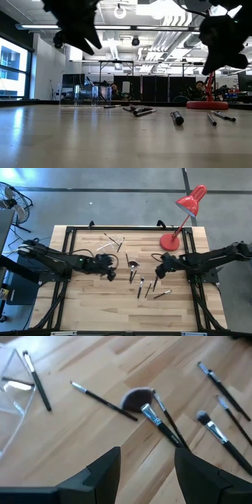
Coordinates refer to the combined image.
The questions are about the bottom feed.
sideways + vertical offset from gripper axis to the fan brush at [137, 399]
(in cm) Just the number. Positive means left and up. (+0.8, +0.3)
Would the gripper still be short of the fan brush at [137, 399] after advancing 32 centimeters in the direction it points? Nope.
